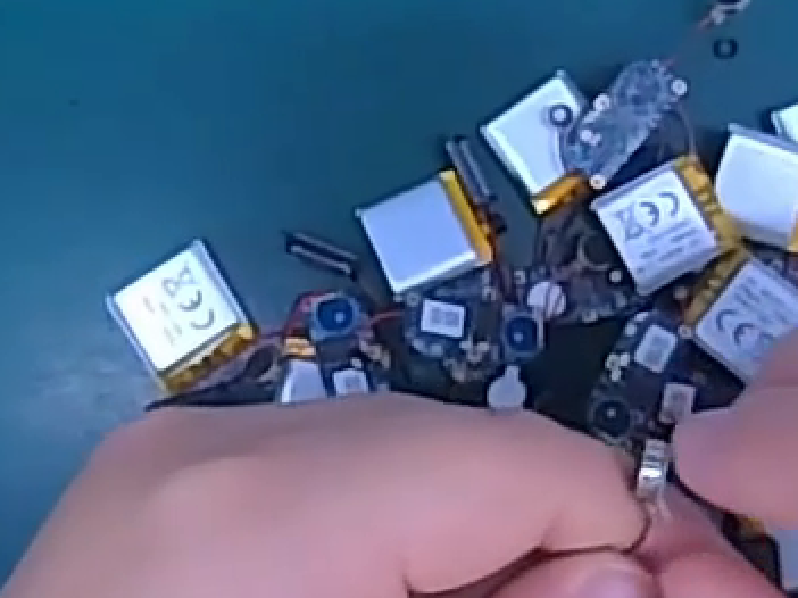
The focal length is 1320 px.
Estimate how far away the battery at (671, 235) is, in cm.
26.6
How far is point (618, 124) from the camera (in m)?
0.266
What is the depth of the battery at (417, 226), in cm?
26.4
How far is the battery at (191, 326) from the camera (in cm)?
25.7
